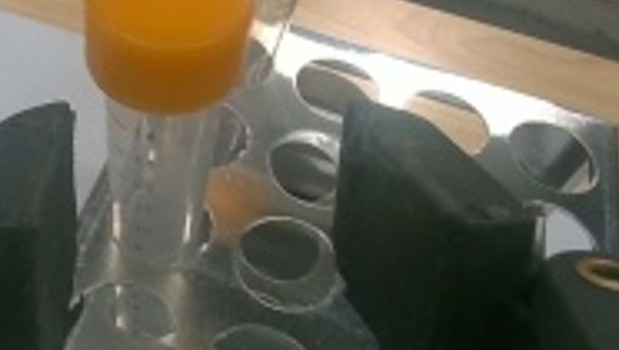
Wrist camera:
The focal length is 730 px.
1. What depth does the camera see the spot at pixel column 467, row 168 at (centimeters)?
8.9
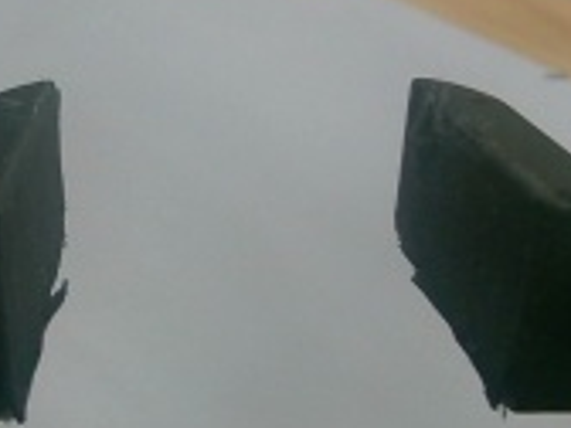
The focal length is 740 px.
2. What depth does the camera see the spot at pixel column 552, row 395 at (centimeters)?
8.8
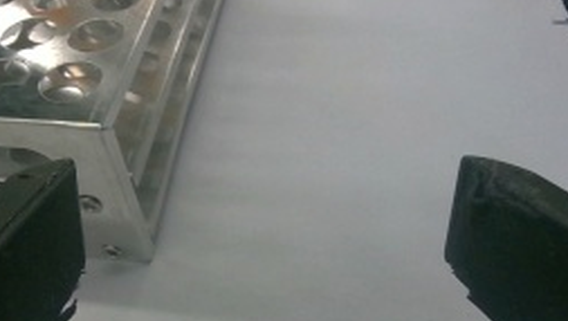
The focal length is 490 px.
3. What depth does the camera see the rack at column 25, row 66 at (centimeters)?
14.6
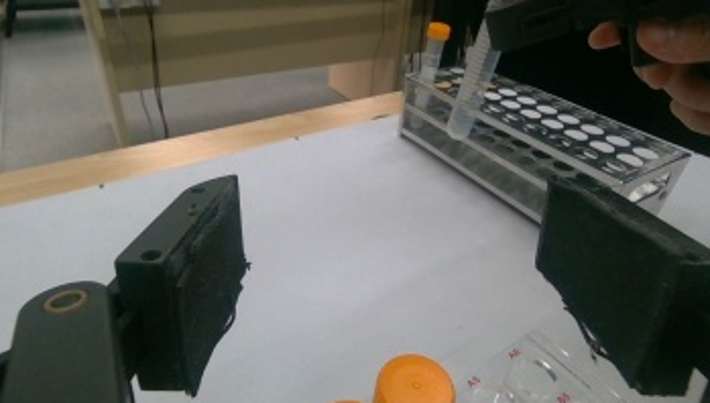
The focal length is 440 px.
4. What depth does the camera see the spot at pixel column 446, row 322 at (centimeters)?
29.1
